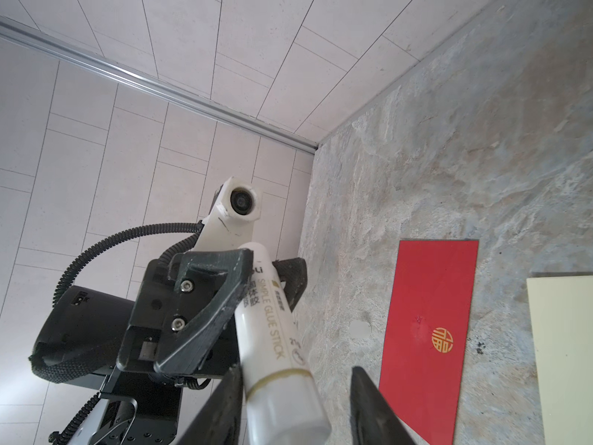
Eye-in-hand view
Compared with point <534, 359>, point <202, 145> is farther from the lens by 51.6 cm.
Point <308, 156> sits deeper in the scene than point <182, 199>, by 14.4 cm.
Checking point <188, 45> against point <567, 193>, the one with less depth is point <567, 193>.
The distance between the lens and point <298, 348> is 9.1 cm.
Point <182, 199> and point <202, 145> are 15.6 cm apart.
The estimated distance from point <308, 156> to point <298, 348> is 79.5 cm.
